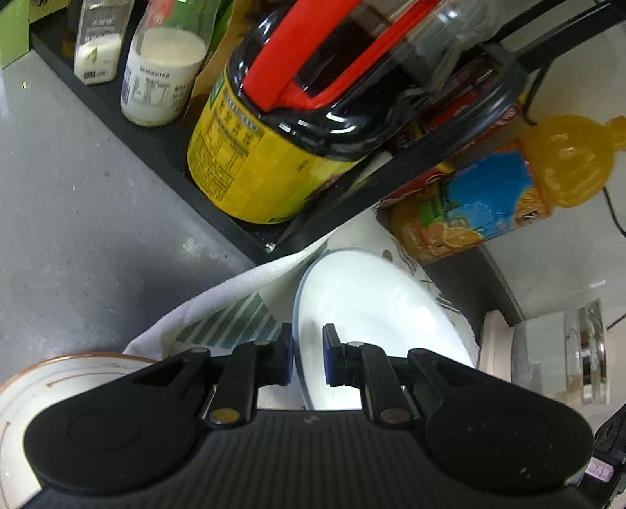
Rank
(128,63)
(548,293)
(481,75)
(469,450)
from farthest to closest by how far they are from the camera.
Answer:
(548,293) > (481,75) > (128,63) > (469,450)

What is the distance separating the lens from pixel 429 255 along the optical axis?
291 mm

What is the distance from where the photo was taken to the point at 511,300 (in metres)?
0.376

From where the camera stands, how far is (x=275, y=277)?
169 mm

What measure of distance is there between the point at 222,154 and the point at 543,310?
51.5cm

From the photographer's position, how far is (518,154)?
0.187 meters

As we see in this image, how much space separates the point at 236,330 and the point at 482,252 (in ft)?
1.080

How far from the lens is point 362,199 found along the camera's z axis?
0.410ft

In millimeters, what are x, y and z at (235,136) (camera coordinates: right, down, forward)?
(-36, -60, 129)

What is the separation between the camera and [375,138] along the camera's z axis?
128 millimetres

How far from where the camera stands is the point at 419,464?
0.141 ft

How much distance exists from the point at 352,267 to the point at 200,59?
0.177 meters

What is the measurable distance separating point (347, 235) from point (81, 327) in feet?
0.710

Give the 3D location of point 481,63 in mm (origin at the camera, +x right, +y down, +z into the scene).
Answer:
(138, -159, 164)

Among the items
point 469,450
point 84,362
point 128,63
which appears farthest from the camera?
point 128,63

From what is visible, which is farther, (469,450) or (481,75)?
(481,75)

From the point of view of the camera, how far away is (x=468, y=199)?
230 millimetres

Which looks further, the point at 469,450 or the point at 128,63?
the point at 128,63

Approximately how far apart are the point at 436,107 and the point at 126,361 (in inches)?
11.13

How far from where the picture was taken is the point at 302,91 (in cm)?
11.4

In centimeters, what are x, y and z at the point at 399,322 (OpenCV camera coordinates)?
(6.9, 4.7, 21.5)

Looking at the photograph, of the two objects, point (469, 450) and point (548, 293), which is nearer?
point (469, 450)

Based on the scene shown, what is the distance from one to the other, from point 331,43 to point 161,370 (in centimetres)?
13.7
